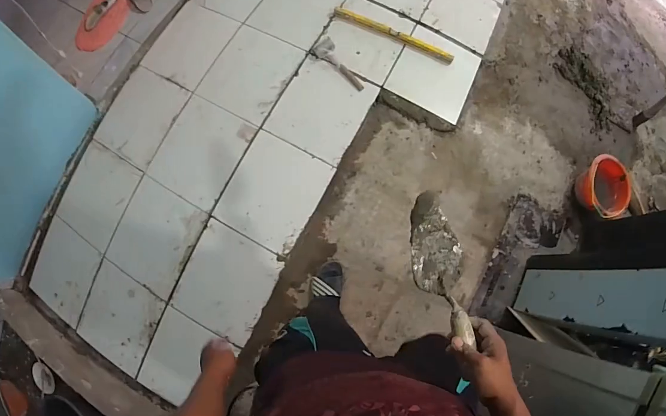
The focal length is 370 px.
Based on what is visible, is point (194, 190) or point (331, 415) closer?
point (331, 415)

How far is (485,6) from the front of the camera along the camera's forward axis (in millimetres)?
1591

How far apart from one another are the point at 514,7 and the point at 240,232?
1774mm

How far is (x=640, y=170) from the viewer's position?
1511 mm

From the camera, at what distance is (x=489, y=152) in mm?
1504

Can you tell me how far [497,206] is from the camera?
147.6cm

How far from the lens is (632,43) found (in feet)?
5.52

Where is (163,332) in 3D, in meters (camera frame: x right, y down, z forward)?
(-0.663, 0.491, 1.281)

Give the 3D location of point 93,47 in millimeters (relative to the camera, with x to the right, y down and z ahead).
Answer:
(-1191, -748, 1403)

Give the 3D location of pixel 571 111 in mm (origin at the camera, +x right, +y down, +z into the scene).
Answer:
(1201, -474, 1541)

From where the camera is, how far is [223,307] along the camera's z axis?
1.32 meters

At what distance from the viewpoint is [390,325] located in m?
1.39

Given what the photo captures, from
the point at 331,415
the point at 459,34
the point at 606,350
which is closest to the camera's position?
the point at 331,415

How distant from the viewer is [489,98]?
1.53 meters

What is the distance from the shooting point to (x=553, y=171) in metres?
1.49

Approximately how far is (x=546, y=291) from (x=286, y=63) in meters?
1.37

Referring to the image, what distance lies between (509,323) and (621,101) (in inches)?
56.63

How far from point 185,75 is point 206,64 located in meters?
0.11

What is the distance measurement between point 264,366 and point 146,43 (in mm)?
1539

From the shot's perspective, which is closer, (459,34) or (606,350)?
(606,350)

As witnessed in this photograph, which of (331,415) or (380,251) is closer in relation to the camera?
(331,415)

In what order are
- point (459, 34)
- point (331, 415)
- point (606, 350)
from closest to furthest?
point (331, 415)
point (606, 350)
point (459, 34)

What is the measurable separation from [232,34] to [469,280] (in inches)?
57.60
